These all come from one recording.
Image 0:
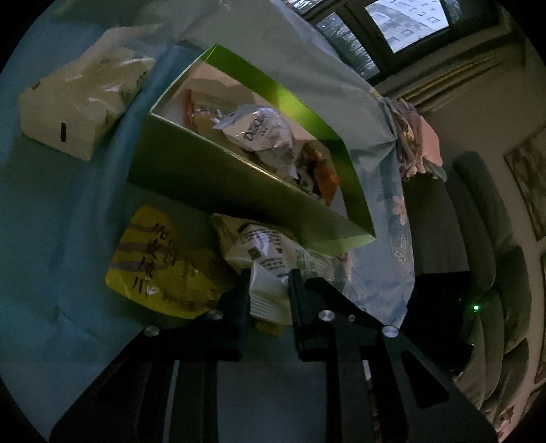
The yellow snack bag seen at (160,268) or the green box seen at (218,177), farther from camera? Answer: green box
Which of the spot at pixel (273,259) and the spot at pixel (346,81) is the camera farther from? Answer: spot at pixel (346,81)
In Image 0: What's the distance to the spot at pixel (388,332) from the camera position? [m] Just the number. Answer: 0.065
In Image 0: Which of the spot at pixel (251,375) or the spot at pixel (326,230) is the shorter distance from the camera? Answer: spot at pixel (251,375)
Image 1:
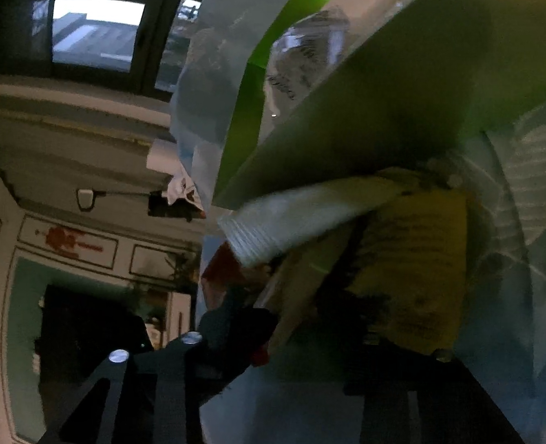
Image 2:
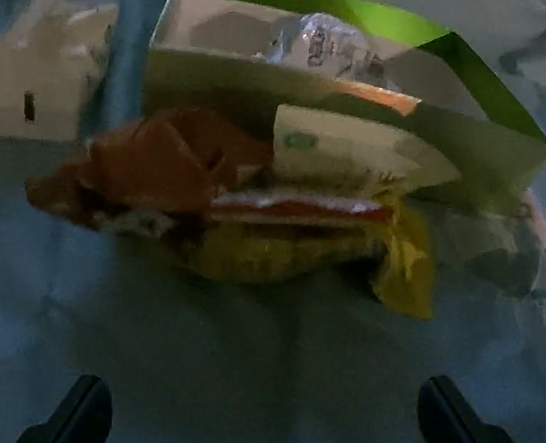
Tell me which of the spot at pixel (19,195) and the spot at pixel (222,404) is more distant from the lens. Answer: spot at pixel (19,195)
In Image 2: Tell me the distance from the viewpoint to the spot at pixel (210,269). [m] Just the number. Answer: 0.187
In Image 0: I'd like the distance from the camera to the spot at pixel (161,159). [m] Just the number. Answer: 0.123
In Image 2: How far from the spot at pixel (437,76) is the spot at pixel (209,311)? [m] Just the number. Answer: 0.328
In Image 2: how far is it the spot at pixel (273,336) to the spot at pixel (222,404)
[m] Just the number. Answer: 0.039
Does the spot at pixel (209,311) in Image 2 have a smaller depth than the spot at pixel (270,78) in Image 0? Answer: yes
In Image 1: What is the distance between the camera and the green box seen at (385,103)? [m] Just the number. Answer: 0.078
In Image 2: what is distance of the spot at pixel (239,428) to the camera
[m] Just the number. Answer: 0.148
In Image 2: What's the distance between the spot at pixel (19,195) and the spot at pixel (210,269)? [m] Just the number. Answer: 0.109
